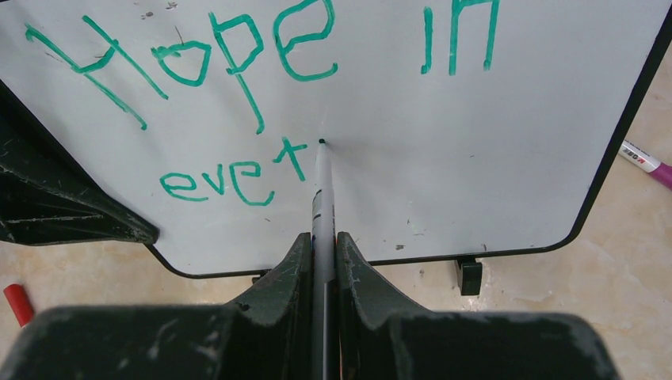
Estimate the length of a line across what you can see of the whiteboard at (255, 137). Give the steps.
Real size ≈ 29.6 cm
Endpoints: (55, 137), (610, 137)
Size in the image = 610 − 55 = 555 px
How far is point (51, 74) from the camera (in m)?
0.16
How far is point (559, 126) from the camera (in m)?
0.17
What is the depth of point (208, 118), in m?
0.17
